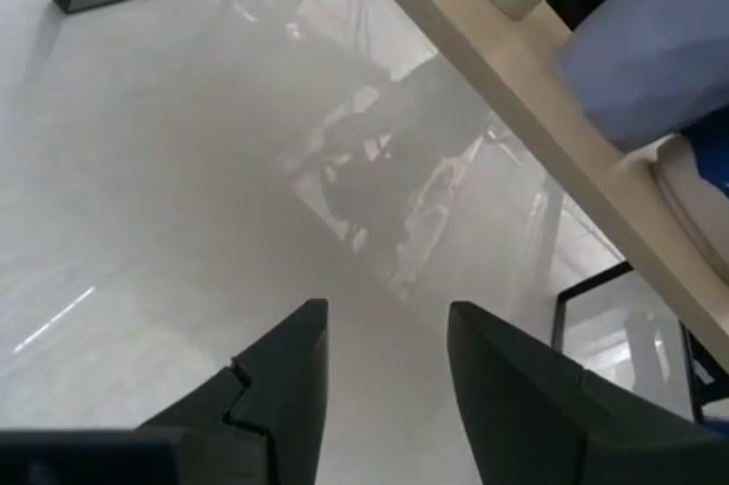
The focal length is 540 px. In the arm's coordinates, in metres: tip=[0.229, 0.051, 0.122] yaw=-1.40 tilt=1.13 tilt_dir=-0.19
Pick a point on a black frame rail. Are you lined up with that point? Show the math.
Black frame rail: pixel (76, 0)
Spot straight below the gripper: (158, 456)
Gap right in the image ≈ -0.091 m
Gap up in the image ≈ 0.201 m
Image right, in the arm's axes = (cos(yaw), sin(yaw)) = (cos(-1.40), sin(-1.40)) = (0.170, -0.985)
Image up, in the arm's axes = (-sin(yaw), cos(yaw)) = (0.985, 0.170)
Move = gap right · image right + gap up · image up = -0.091 · (0.170, -0.985) + 0.201 · (0.985, 0.170) = (0.183, 0.124) m
Goal = tip + move = (0.229, 0.051) + (0.183, 0.124) = (0.412, 0.175) m
Distance to move = √(0.183² + 0.124²) = 0.221 m
Lined up (within 0.02 m)? 0.221 ≥ 0.02, so no
